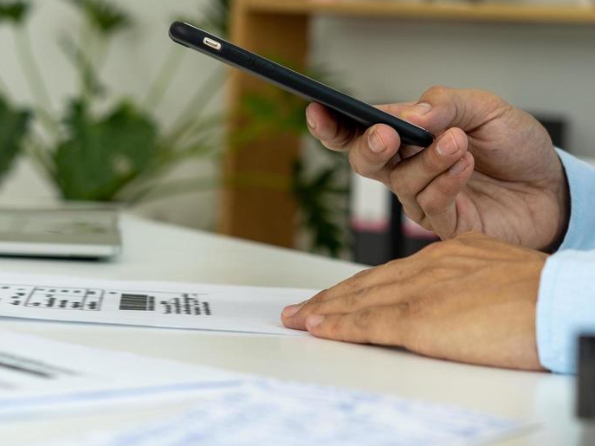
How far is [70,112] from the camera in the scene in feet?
8.96

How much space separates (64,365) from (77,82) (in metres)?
2.64

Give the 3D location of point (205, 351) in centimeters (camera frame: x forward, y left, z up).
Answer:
(66, 5, -7)

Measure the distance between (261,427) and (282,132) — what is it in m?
2.66

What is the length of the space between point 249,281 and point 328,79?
2005 mm

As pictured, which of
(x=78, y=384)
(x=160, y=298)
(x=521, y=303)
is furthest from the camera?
(x=160, y=298)

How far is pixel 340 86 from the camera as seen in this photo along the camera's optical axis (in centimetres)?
310

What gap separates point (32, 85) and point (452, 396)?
8.67ft

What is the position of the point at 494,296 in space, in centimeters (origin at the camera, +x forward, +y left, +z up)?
(66, -11, -4)

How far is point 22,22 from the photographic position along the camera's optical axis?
2806 mm

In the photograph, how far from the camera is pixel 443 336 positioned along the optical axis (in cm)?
67

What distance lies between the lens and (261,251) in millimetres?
1291

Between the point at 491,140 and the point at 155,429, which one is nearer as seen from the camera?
the point at 155,429

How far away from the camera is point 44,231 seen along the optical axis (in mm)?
1194

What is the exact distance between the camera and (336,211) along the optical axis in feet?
9.44

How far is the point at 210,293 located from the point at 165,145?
2064 millimetres

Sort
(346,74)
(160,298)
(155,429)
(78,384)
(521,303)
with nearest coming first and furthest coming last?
(155,429), (78,384), (521,303), (160,298), (346,74)

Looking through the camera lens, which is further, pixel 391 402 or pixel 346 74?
pixel 346 74

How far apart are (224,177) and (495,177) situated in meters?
1.90

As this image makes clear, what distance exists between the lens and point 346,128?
93 cm

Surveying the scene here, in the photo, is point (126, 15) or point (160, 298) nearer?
point (160, 298)

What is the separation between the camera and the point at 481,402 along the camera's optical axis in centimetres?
56

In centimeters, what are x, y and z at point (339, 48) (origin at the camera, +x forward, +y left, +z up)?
(314, -11, 45)
